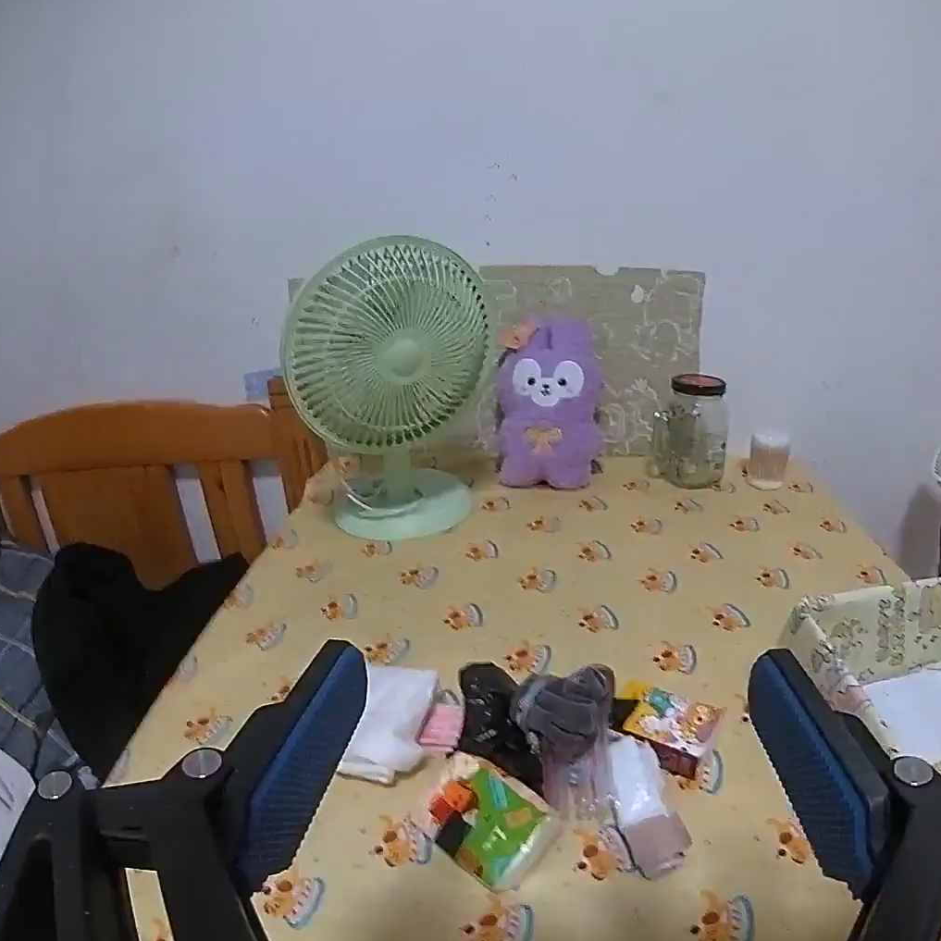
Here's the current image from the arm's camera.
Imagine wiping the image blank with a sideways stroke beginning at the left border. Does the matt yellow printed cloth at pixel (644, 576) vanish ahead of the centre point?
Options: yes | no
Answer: no
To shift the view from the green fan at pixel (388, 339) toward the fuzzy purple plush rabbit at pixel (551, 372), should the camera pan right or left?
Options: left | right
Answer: right
